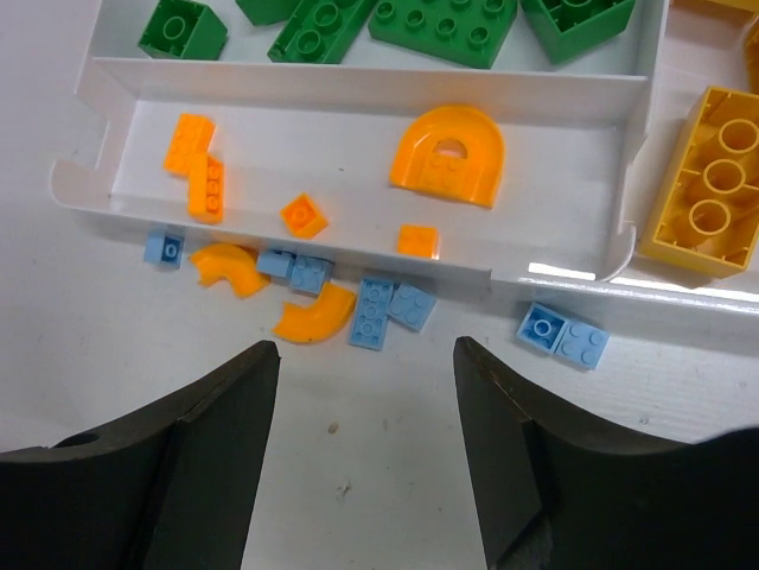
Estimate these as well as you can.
If the image were flipped so that up becomes down, which side of the yellow brick at pixel (712, 190) would the arch at pixel (450, 153) be on, right or left?
(A) left
(B) right
Answer: A
Suppose a caption reads 'the yellow brick at pixel (712, 190) appears on the right side of the arch at pixel (450, 153)'. Is the caption in error?
(A) yes
(B) no
Answer: B
